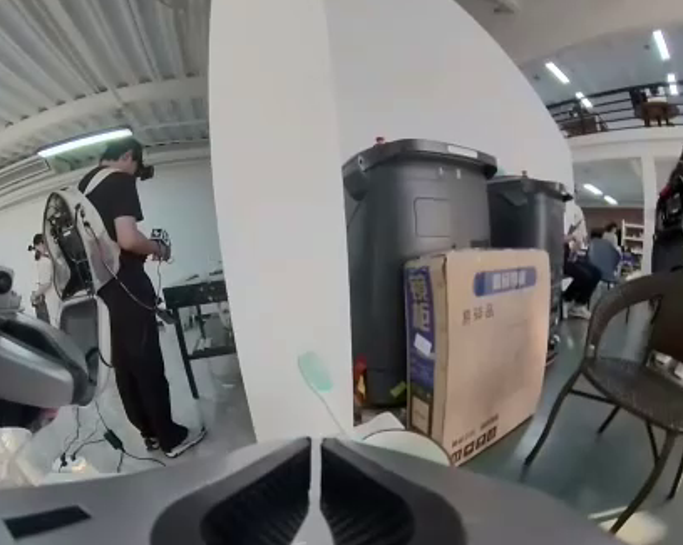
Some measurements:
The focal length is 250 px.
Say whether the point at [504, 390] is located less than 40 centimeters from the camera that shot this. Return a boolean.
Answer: False
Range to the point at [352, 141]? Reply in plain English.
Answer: The point at [352, 141] sits about 140.8 centimeters away.
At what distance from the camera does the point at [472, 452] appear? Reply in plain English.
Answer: 69.9 centimeters or so.
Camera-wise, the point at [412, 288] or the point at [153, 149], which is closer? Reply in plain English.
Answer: I'd say the point at [412, 288].
